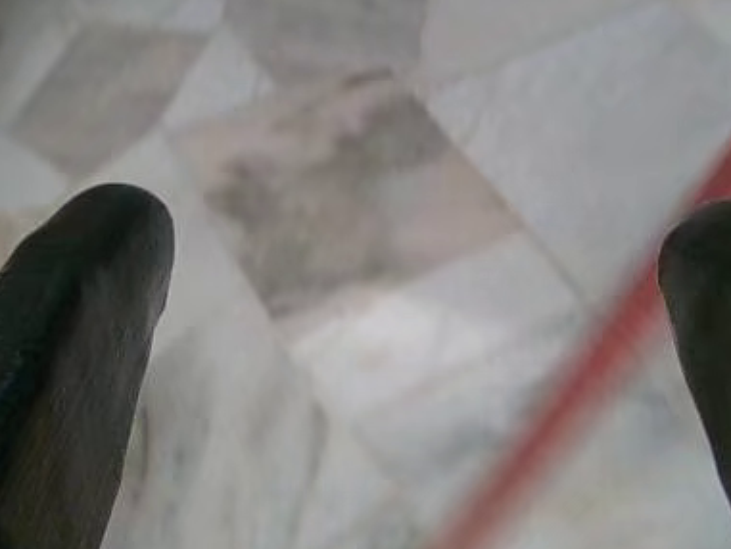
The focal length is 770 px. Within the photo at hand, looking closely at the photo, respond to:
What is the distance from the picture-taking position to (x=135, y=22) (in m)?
1.085

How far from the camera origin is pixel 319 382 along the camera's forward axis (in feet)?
2.711

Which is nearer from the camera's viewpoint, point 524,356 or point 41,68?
point 524,356

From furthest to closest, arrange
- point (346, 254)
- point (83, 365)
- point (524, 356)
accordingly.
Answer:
point (346, 254) → point (524, 356) → point (83, 365)

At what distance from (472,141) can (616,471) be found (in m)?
0.378

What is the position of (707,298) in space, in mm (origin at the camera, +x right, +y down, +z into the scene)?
(40, 3, 90)

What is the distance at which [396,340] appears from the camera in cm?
81.5

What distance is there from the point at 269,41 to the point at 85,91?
0.939 ft

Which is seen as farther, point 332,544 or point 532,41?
point 532,41

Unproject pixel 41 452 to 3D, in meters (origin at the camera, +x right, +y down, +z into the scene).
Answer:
(-0.027, 0.014, 0.064)

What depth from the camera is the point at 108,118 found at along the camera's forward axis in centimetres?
103.6

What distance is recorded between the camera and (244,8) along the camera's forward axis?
102.7 cm

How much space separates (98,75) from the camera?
106.9cm

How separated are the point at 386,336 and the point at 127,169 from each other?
43.1 cm

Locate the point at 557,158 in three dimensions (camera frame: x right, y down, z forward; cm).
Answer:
(21.0, -12.7, 82.8)

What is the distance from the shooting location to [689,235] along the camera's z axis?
9.5 centimetres

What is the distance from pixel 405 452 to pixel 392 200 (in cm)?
27.6

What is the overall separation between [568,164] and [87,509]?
2.620 ft

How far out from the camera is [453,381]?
0.783 meters

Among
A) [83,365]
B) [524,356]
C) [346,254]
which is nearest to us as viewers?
[83,365]

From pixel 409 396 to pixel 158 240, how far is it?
2.327 ft

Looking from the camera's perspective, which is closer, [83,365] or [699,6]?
[83,365]

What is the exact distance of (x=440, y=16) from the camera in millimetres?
928
